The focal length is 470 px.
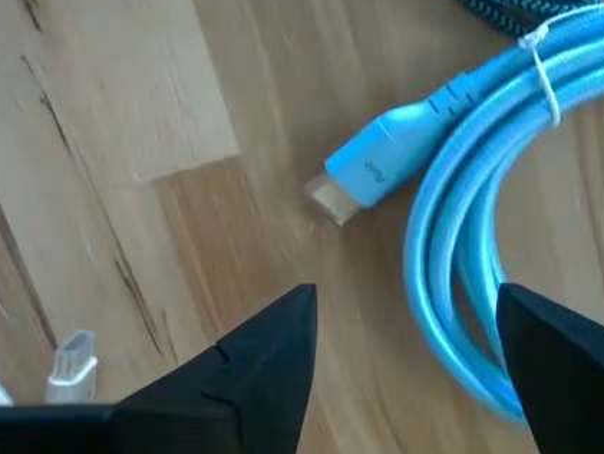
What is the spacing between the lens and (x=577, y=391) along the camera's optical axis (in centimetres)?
6.7

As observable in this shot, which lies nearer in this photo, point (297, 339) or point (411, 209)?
point (297, 339)

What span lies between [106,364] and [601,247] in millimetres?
174

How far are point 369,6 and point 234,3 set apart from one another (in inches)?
1.62

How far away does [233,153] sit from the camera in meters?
0.153

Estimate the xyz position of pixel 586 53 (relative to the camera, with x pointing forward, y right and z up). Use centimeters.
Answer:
(11.2, 7.5, 4.6)

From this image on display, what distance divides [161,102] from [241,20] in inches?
1.44

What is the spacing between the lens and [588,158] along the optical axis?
129 millimetres

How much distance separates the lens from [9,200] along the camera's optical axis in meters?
0.174

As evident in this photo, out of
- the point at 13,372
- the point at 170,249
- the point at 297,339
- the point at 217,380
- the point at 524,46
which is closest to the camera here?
the point at 217,380

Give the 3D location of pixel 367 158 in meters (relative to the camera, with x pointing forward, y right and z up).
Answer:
(0.138, 0.020, 0.020)

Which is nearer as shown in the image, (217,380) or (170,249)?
(217,380)

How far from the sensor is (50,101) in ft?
0.535

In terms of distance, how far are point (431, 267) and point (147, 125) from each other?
101 mm

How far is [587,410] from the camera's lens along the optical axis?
0.065 m

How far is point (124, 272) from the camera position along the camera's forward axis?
16.9cm

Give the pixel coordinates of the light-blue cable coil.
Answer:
(591, 178)

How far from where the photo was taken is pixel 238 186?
0.507 feet
